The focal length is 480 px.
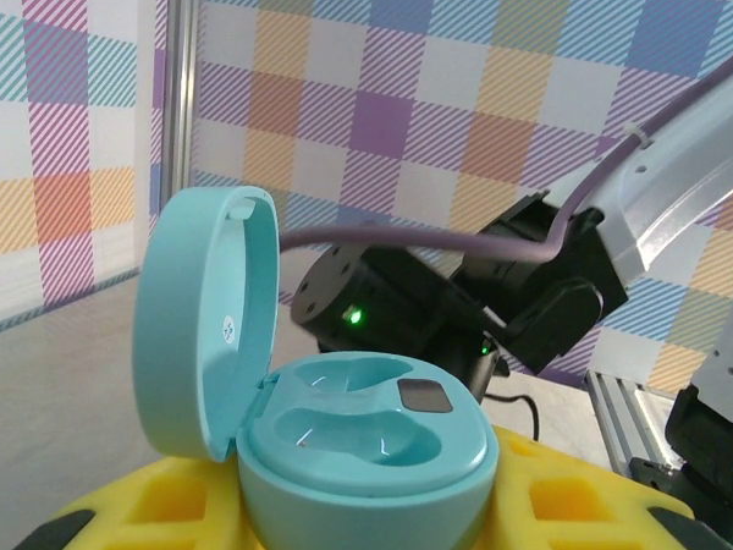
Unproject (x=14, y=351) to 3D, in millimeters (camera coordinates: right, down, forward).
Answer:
(-392, 85, 525)

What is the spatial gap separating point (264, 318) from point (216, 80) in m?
0.784

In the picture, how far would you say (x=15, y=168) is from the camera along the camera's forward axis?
56.1 cm

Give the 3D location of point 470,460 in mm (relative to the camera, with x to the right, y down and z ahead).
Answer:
(13, 24, 61)

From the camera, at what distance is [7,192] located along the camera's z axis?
55.8cm

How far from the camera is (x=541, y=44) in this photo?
0.644m

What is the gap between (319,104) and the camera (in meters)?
0.745

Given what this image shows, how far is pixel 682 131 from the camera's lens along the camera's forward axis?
0.258 m

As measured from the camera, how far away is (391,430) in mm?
71

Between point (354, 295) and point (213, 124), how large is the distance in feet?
2.215

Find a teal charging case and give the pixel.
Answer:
(365, 455)

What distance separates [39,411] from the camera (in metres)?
0.447

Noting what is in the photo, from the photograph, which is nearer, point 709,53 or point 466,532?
point 466,532

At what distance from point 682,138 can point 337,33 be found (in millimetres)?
575

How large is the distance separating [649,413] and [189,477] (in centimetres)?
72.5

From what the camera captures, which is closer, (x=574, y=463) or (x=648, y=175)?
(x=574, y=463)

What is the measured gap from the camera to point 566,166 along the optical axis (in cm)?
67.6

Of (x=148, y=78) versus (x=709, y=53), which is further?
(x=148, y=78)
